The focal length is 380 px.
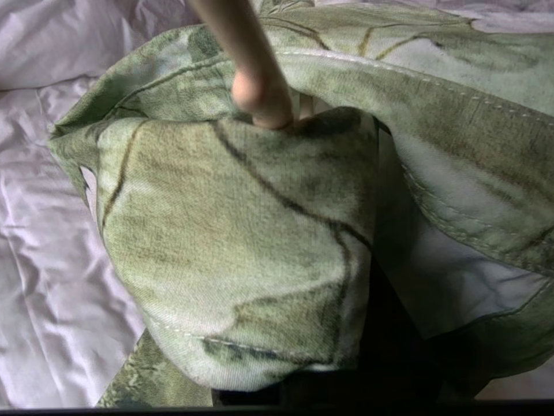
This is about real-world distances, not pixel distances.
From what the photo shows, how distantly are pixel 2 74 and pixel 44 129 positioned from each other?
0.155 meters

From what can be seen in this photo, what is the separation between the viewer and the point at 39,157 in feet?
1.903

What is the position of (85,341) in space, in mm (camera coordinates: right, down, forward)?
(-206, 143, 383)

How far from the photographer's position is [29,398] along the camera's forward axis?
13.23 inches

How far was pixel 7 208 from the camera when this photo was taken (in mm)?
493

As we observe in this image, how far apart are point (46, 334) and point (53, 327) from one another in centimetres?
1.0

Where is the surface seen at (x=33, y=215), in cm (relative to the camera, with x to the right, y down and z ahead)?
(-33.7, 1.0, 49.3)

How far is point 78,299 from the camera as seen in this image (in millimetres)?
418

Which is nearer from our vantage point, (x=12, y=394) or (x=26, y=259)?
(x=12, y=394)

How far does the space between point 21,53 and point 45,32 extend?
6.1cm

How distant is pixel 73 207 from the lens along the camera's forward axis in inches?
20.27

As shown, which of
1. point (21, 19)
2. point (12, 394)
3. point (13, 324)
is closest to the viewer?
point (12, 394)

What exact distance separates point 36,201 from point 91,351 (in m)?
0.256

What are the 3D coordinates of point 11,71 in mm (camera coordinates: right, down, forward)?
(-504, -259, 675)

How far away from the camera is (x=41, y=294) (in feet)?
1.355

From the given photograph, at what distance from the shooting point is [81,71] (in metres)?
0.764

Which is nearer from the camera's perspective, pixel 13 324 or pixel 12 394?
pixel 12 394

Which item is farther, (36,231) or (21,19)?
(21,19)

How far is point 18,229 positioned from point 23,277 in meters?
0.082

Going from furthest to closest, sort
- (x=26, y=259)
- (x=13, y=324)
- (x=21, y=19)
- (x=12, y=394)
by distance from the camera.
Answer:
(x=21, y=19) > (x=26, y=259) > (x=13, y=324) > (x=12, y=394)

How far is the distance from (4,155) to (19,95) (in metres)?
0.193

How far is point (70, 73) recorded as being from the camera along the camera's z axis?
75.1 centimetres

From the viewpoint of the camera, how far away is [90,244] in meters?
0.477
